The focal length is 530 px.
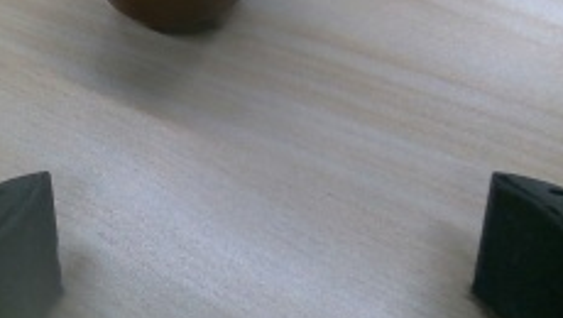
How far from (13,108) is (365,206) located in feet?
0.279

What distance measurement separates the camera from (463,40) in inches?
5.60

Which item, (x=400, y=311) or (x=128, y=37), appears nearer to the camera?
(x=400, y=311)

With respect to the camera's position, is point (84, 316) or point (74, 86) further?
point (74, 86)

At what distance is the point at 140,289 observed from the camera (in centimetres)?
10.4

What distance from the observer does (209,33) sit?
0.137 meters

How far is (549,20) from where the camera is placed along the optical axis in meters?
0.147

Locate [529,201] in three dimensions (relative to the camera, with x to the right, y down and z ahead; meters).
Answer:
(0.036, 0.006, 0.083)

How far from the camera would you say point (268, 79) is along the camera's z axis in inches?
5.17

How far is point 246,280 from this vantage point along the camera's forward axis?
0.107 m

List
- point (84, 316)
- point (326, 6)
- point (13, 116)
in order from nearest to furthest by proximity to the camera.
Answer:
point (84, 316), point (13, 116), point (326, 6)

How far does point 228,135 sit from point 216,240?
2.6 centimetres

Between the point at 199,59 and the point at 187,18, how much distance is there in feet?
0.037

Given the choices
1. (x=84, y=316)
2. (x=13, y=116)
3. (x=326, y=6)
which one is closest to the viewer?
(x=84, y=316)

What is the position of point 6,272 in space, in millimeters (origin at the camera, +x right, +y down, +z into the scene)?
(-38, 16, 68)

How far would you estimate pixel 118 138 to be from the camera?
120 millimetres

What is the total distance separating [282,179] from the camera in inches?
4.67

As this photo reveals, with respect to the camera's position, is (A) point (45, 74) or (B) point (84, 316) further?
(A) point (45, 74)

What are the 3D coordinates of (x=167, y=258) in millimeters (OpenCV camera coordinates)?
(-24, 20, 107)

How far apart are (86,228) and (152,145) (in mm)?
24

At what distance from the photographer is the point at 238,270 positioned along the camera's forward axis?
108 mm

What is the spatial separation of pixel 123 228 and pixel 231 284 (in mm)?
26

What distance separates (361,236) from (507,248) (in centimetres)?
3.2
